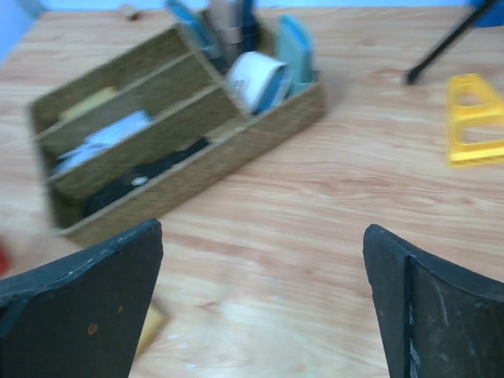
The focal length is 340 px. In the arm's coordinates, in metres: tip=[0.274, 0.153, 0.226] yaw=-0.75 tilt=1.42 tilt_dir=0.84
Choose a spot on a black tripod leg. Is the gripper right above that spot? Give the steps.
Black tripod leg: at (414, 72)
Where the gripper would land: (312, 317)
Offset right in the picture ≈ 0.150 m
Offset up in the picture ≈ 0.285 m
Picture right, in the arm's axes = (cos(yaw), sin(yaw)) = (cos(-0.75), sin(-0.75)) = (0.732, -0.682)
Picture up, in the arm's axes = (-sin(yaw), cos(yaw)) = (0.682, 0.732)
Move = offset right × picture right + offset up × picture up = 0.150 × (0.732, -0.682) + 0.285 × (0.682, 0.732) = (0.304, 0.106) m
Target = tip + move = (0.274, 0.153) + (0.304, 0.106) = (0.578, 0.259) m
Distance to move = √(0.304² + 0.106²) = 0.322 m
Lined up (within 0.02 m)? 0.322 ≥ 0.02, so no
